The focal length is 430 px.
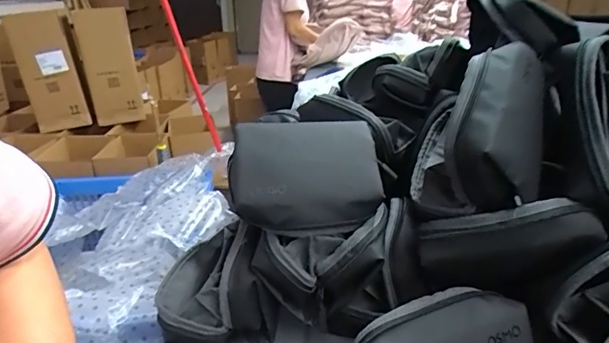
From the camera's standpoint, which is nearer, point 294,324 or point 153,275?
point 294,324

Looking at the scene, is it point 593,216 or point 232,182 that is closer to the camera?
point 593,216

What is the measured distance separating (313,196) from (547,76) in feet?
1.200

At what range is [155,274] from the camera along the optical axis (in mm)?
1296

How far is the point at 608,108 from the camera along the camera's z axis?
1.348 ft

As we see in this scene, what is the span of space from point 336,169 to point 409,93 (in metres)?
0.296

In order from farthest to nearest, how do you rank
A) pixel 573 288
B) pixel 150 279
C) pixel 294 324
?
pixel 150 279
pixel 294 324
pixel 573 288

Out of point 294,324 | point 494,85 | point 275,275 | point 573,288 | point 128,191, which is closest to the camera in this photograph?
point 573,288

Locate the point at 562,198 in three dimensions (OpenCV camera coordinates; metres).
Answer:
(0.223, 0.023, 0.369)

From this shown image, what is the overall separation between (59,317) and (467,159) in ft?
1.093

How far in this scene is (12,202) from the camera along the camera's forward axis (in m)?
0.256

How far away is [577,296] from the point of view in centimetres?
35.4

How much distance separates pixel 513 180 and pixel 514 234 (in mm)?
47

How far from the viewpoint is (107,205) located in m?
1.686

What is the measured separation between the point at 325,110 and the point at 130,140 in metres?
2.114

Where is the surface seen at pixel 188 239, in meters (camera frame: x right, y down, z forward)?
(-0.349, 0.204, 1.282)

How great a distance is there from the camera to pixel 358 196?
45.0 cm

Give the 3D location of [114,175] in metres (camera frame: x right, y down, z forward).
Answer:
(-0.928, 0.022, 2.090)

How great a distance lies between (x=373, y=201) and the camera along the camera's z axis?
0.450 m

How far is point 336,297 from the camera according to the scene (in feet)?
1.543

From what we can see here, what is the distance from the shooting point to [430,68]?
694 millimetres

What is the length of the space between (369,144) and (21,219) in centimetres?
33.7

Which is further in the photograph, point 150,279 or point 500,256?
point 150,279
